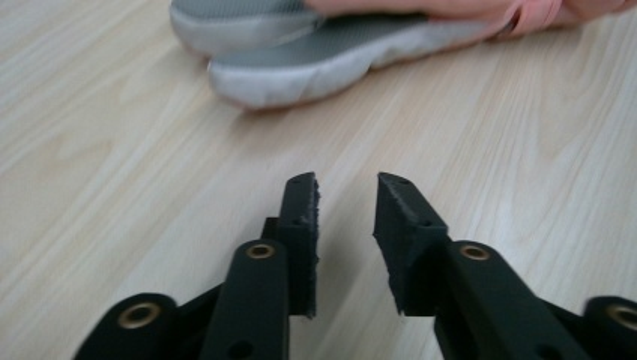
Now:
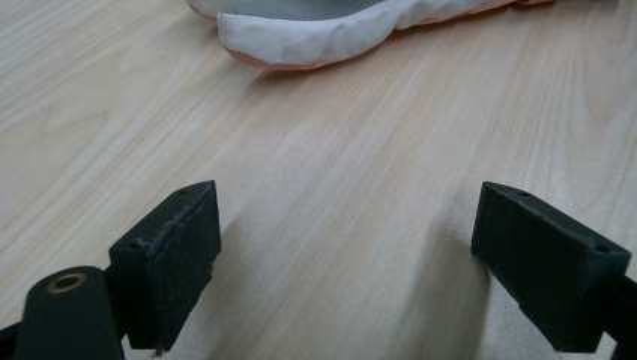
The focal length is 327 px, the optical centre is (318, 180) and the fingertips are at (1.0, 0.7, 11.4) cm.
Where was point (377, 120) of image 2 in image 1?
[351, 152]
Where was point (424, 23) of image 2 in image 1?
[397, 62]
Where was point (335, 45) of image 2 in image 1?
[313, 88]
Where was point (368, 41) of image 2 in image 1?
[344, 81]
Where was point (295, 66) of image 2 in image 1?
[277, 106]
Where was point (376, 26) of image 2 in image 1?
[351, 69]
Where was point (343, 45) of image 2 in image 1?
[320, 87]
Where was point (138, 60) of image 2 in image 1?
[137, 90]
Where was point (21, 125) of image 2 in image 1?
[36, 153]
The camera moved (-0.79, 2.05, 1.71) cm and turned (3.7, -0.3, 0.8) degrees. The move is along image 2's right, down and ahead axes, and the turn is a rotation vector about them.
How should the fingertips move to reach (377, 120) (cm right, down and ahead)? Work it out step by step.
Match in image 1: (351, 152)
Lens distortion: small
Without the rotation = (351, 152) rotated by (-3.7, 0.3, -0.8) degrees = (352, 173)
Disparity in y = 173 - 120 = 53 px
Pixels from centre = 173 - 180 = -7 px
Depth = (focal length × move down - pixels from centre × move ahead) / disparity = (327 × 2.05 - (-7) × 1.71) / 53 = (670.35 - (-11.97)) / 53 = 682.32 / 53 = 12.9 cm
Right of the camera = (x - centre x) × depth / focal length = (377 - 318) × 12.9 / 327 = 2.3 cm
Down from the camera = (y - centre y) × depth / focal length = (120 - 180) × 12.9 / 327 = -2.4 cm
Offset = (right, down, depth) - fingertips = (2.3, -2.4, 12.9) - (1.0, 0.7, 11.4) = (1.3, -3.1, 1.5) cm
If I closed now, would that point be between the fingertips? no
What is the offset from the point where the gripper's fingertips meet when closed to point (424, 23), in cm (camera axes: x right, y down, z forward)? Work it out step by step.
Match in image 1: (397, 62)
Lens distortion: small
Without the rotation = (397, 62) rotated by (-3.7, 0.3, -0.8) degrees = (396, 84)
Disparity in y = 84 - 23 = 61 px
Pixels from centre = 84 - 180 = -96 px
Depth = (focal length × move down - pixels from centre × move ahead) / disparity = (327 × 2.05 - (-96) × 1.71) / 61 = (670.35 - (-164.16)) / 61 = 834.51 / 61 = 13.7 cm
Right of the camera = (x - centre x) × depth / focal length = (424 - 318) × 13.7 / 327 = 4.4 cm
Down from the camera = (y - centre y) × depth / focal length = (23 - 180) × 13.7 / 327 = -6.6 cm
Offset = (right, down, depth) - fingertips = (4.4, -6.6, 13.7) - (1.0, 0.7, 11.4) = (3.4, -7.3, 2.3) cm
If I closed now, would that point be between the fingertips? no
